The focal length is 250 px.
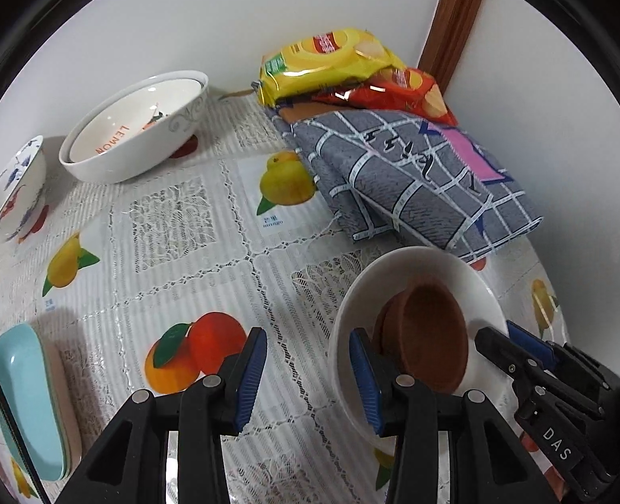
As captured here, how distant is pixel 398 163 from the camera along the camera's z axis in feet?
0.702

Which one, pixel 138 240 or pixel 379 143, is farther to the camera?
pixel 379 143

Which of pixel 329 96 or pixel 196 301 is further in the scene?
pixel 329 96

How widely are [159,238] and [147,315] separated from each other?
0.067 meters

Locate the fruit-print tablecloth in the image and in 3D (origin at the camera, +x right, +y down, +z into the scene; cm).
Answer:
(172,218), at (-12.1, -3.2, 19.3)

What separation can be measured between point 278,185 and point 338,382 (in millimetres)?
175

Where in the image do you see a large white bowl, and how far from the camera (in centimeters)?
[136,125], 24.3 centimeters

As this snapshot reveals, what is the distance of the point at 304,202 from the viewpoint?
216 millimetres

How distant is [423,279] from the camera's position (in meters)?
0.130

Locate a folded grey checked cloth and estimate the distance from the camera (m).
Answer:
(404, 173), 0.158 m

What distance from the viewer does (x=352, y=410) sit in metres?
0.092

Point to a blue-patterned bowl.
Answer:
(15,190)

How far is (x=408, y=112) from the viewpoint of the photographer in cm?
27.5

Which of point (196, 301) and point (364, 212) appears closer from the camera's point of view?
point (196, 301)

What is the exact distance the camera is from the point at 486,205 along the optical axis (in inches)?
8.22

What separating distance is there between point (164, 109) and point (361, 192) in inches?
11.47

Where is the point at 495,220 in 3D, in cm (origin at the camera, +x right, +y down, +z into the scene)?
(20.4, -3.9, 21.4)

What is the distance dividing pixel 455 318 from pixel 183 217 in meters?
0.225

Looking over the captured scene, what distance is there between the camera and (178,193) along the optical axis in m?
0.203

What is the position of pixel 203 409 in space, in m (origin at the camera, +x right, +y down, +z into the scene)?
(-0.032, 0.046, 0.057)

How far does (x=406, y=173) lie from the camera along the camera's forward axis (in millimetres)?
158
